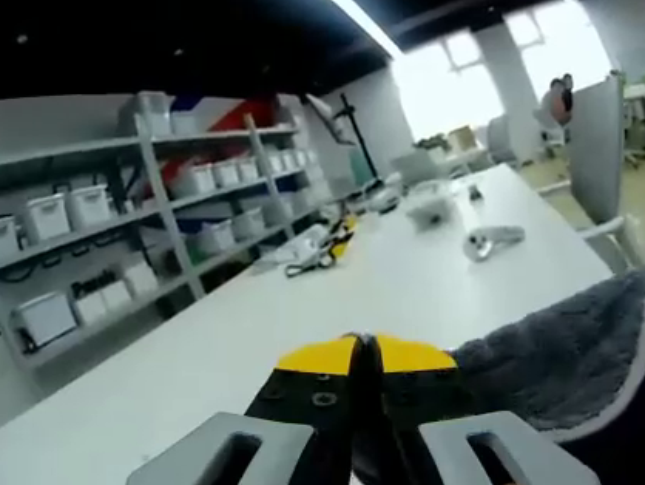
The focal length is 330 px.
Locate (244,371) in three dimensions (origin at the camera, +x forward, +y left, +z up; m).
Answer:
(0.532, 0.139, -0.227)

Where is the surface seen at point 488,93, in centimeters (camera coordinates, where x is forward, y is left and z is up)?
(457.9, -278.1, 245.4)

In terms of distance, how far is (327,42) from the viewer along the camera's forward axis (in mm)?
4046

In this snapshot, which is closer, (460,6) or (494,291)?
(494,291)

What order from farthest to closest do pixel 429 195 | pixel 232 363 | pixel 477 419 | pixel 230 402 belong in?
1. pixel 429 195
2. pixel 232 363
3. pixel 230 402
4. pixel 477 419

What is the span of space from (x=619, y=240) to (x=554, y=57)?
18.411 feet

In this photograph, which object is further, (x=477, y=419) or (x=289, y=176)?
(x=289, y=176)

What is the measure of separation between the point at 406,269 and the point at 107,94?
3.261m

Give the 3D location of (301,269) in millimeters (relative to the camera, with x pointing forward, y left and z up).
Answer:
(1058, 68, -88)

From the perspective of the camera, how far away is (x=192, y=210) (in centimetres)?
332.2

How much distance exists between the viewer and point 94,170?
2304 millimetres

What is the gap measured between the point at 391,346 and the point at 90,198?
7.439 feet

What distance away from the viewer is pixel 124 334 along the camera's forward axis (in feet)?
7.365

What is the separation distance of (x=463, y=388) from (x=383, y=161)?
574.9 cm

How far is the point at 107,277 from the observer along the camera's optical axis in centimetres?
227.5

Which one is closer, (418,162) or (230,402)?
(230,402)

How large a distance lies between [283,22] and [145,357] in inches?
144.22

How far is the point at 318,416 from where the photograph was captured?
0.230 feet

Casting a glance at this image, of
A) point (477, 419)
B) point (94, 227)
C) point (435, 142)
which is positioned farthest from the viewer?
point (435, 142)

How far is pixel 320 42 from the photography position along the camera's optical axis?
155.30 inches

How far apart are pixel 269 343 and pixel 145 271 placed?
2.130 metres

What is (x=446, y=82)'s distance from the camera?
480.2 cm

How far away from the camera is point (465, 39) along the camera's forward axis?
4465mm
